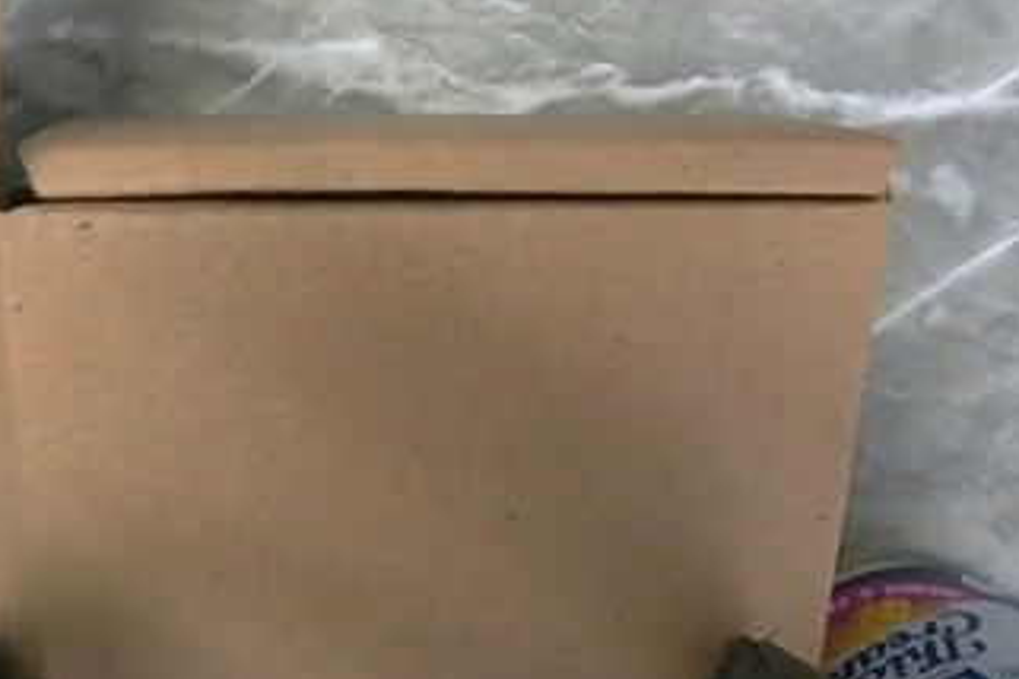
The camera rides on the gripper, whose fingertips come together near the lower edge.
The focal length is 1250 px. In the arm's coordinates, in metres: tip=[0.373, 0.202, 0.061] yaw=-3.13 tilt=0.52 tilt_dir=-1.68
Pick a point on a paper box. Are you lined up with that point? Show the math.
Paper box: at (360, 471)
Spot straight below the gripper: (356, 667)
Error right in the picture ≈ 0.000 m
Error up in the picture ≈ 0.027 m
Picture right, in the arm's axes = (cos(yaw), sin(yaw)) = (cos(-3.13), sin(-3.13)) = (-1.000, -0.012)
Picture up, in the arm's axes = (-sin(yaw), cos(yaw)) = (0.012, -1.000)
Move = error right * picture right + error up * picture up = 0.000 * (-1.000, -0.012) + 0.027 * (0.012, -1.000) = (0.000, -0.027) m
Goal = tip + move = (0.373, 0.202) + (0.000, -0.027) = (0.373, 0.175) m
Length of the move = sqrt(0.000^2 + (-0.027)^2) = 0.027 m
Lined up (within 0.02 m)? 0.027 >= 0.02, so no
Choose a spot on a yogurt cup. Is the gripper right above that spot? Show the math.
Yogurt cup: at (972, 664)
Spot straight below the gripper: (356, 667)
Error right in the picture ≈ 0.079 m
Error up in the picture ≈ -0.005 m
Picture right, in the arm's axes = (cos(yaw), sin(yaw)) = (cos(-3.13), sin(-3.13)) = (-1.000, -0.012)
Picture up, in the arm's axes = (-sin(yaw), cos(yaw)) = (0.012, -1.000)
Move = error right * picture right + error up * picture up = 0.079 * (-1.000, -0.012) + (-0.005) * (0.012, -1.000) = (-0.079, 0.004) m
Goal = tip + move = (0.373, 0.202) + (-0.079, 0.004) = (0.294, 0.206) m
Length of the move = sqrt((-0.079)^2 + 0.004^2) = 0.079 m
Lined up (within 0.02 m)? 0.079 >= 0.02, so no
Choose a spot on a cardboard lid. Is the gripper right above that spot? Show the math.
Cardboard lid: at (99, 157)
Spot straight below the gripper: (356, 667)
Error right in the picture ≈ -0.024 m
Error up in the picture ≈ 0.060 m
Picture right, in the arm's axes = (cos(yaw), sin(yaw)) = (cos(-3.13), sin(-3.13)) = (-1.000, -0.012)
Picture up, in the arm's axes = (-sin(yaw), cos(yaw)) = (0.012, -1.000)
Move = error right * picture right + error up * picture up = -0.024 * (-1.000, -0.012) + 0.060 * (0.012, -1.000) = (0.025, -0.060) m
Goal = tip + move = (0.373, 0.202) + (0.025, -0.060) = (0.398, 0.142) m
Length of the move = sqrt(0.025^2 + (-0.060)^2) = 0.065 m
Lined up (within 0.02 m)? 0.065 >= 0.02, so no
